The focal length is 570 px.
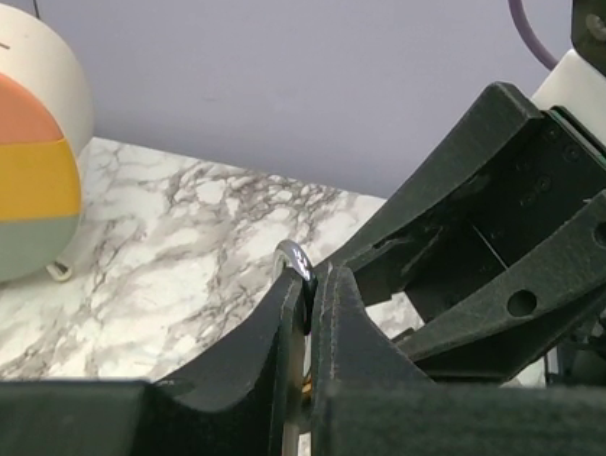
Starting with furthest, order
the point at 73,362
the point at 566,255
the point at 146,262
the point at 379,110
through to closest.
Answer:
the point at 379,110
the point at 146,262
the point at 73,362
the point at 566,255

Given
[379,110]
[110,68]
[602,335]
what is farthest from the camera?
[110,68]

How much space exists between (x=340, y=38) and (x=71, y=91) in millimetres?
334

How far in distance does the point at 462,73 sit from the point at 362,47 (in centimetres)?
13.2

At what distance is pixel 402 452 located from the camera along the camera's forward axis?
32 millimetres

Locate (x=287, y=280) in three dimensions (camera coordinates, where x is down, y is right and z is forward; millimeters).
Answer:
(12, -4, 132)

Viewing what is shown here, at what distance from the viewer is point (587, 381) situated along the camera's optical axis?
501mm

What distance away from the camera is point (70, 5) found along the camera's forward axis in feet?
2.643

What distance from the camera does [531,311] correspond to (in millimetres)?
172

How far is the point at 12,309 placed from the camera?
0.586 metres

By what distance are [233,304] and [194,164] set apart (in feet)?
0.941

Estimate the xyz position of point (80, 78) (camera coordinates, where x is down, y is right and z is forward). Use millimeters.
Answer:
(-161, -239, 620)

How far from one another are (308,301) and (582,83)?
13.1 centimetres

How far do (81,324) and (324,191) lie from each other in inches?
14.05

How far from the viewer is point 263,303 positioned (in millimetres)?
117

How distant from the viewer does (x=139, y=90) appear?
0.855 m

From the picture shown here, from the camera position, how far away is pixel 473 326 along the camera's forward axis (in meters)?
0.176

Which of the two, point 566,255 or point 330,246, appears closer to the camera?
point 566,255

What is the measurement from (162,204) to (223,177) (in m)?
0.099

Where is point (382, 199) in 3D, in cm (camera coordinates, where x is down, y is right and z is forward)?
(-4.0, 11.0, 77.8)

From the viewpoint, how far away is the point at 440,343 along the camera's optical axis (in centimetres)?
17.8

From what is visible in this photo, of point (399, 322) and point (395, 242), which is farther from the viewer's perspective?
point (399, 322)

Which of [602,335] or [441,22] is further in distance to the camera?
[441,22]
